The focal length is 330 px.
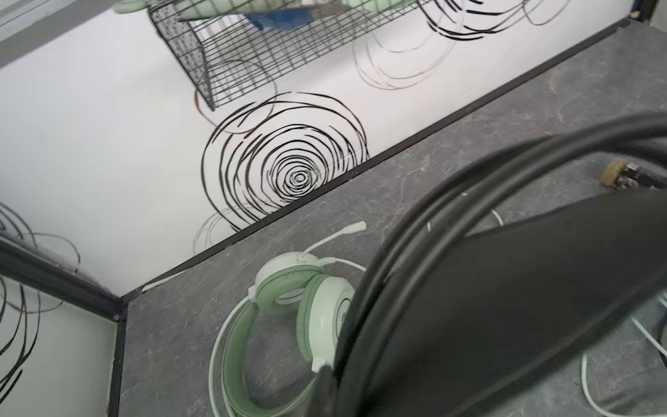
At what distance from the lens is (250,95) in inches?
20.26

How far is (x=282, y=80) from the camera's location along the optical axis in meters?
0.514

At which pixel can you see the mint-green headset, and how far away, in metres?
(328, 317), 0.388 metres

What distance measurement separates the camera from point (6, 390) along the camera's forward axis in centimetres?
46.5

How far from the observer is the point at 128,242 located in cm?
61.9

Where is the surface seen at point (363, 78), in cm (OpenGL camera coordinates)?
(5.3, 21.0, -55.0)

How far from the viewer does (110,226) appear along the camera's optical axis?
586 mm

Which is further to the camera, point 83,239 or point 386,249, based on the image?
point 83,239

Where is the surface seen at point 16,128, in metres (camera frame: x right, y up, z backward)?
(-0.415, 0.099, -0.442)

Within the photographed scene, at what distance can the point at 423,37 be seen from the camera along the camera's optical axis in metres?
0.532

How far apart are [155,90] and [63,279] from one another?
0.357 meters

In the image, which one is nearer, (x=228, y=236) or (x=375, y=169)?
(x=375, y=169)

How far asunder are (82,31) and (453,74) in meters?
0.564

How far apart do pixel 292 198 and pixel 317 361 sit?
13.26 inches

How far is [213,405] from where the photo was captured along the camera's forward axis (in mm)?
445

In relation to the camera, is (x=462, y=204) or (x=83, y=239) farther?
(x=83, y=239)

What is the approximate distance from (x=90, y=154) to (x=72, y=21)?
181 mm

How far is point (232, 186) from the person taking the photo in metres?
0.611
